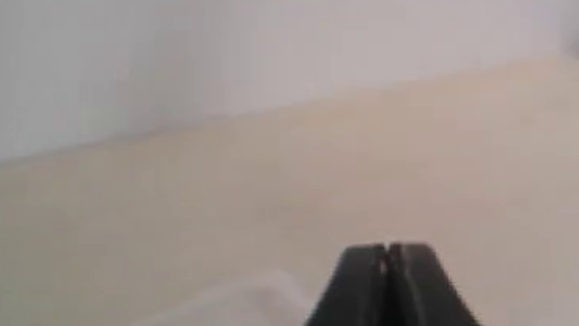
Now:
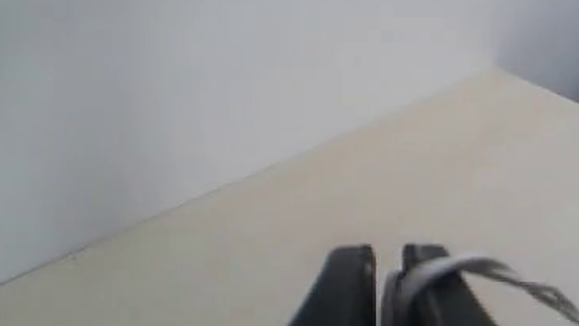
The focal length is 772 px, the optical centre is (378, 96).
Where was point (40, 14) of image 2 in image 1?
out of view
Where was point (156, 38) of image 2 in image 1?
out of view
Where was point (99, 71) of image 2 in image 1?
out of view
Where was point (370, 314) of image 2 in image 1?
on the gripper
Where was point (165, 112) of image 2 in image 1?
[216, 16]
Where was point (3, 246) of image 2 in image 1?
[40, 120]
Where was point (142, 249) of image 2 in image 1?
[175, 152]
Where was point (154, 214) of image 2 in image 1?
[190, 125]
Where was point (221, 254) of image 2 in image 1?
[254, 167]
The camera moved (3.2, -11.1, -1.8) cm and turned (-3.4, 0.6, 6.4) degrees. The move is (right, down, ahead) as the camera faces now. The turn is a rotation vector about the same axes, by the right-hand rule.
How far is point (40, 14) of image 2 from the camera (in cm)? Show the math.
In image 1: out of view, so can't triangulate
Depth by eye: about 57.8 cm
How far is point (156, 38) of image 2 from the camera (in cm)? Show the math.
In image 1: out of view, so can't triangulate
Depth by eye: about 66.2 cm
